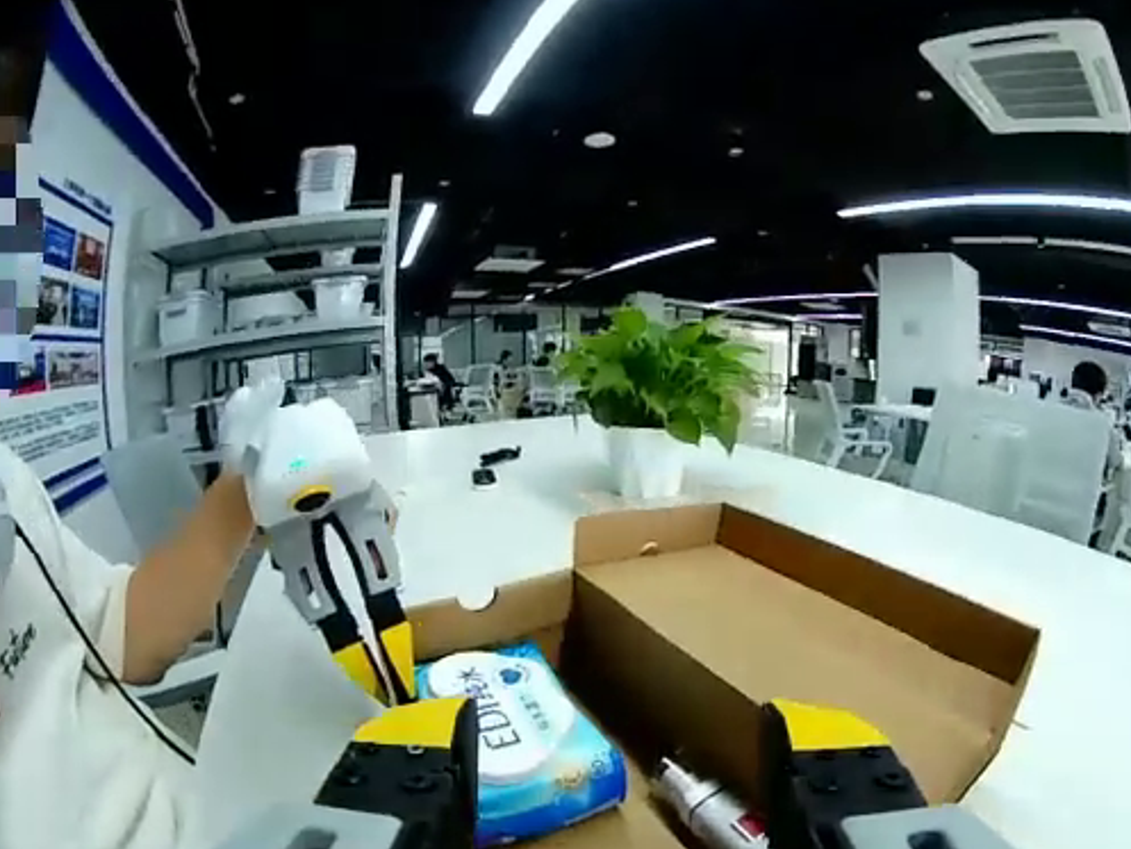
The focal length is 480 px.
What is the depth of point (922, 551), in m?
0.58
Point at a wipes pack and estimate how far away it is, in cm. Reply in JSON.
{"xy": [551, 770], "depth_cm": 20.9}
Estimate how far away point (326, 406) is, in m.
0.24
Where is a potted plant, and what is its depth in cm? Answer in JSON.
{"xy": [663, 388], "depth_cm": 75.0}
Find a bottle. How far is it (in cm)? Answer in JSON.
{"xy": [704, 804], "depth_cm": 20.6}
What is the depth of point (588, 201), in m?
3.86
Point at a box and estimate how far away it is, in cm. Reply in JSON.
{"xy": [692, 615], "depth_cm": 28.9}
